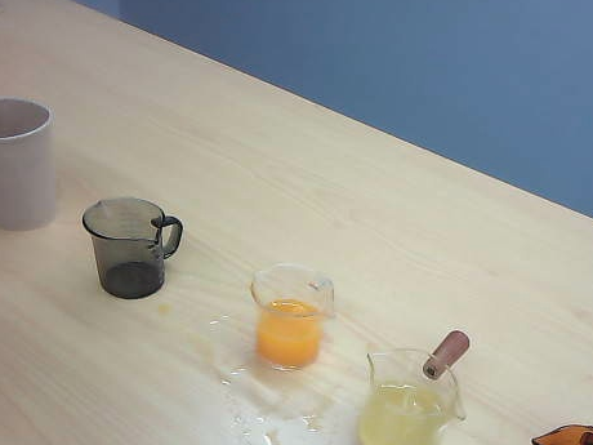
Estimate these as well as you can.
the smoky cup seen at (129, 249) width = 7 centimetres
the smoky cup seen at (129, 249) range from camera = 45 centimetres
